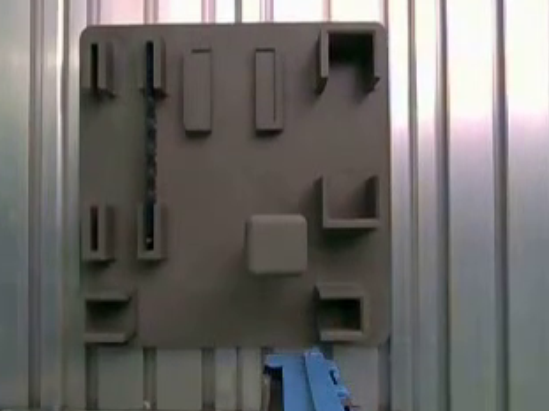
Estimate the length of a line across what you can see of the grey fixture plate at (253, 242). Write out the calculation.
Physical size ≈ 21.3 cm
Edges: (234, 25), (234, 344)
Size in the image = 344 - 25 = 319 px
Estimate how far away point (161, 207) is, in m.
0.456
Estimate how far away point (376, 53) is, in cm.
44.6
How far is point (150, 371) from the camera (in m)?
0.471
